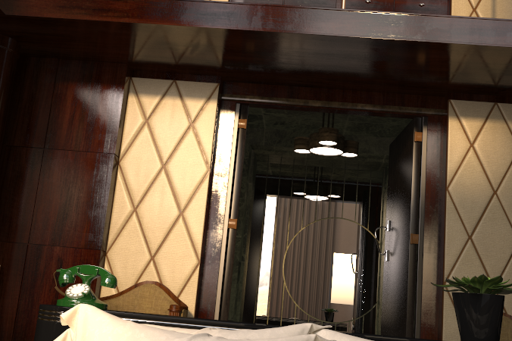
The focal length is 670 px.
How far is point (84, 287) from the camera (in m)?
2.012
